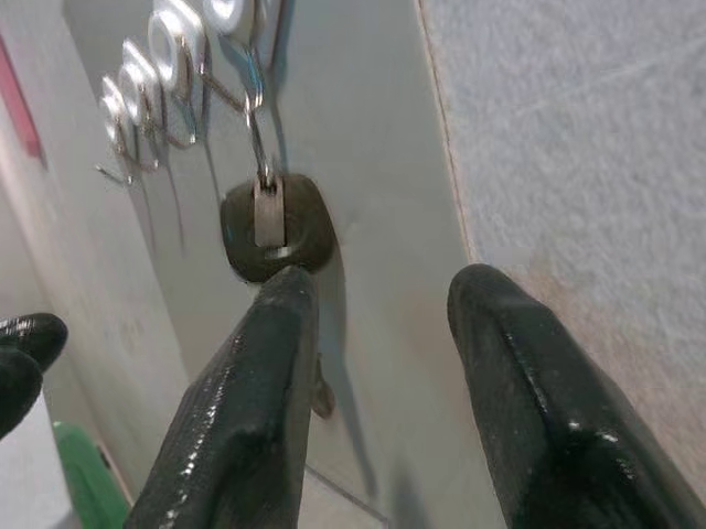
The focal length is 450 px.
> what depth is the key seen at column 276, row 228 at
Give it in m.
Approximately 0.132 m
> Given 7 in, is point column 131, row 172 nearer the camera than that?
No
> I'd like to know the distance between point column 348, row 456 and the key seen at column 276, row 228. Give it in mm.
Approximately 98 mm
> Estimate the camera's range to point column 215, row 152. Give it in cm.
Approximately 18.0 cm
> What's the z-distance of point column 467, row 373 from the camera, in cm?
Approximately 9.6 cm
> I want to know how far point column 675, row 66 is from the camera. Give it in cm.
Approximately 6.3 cm
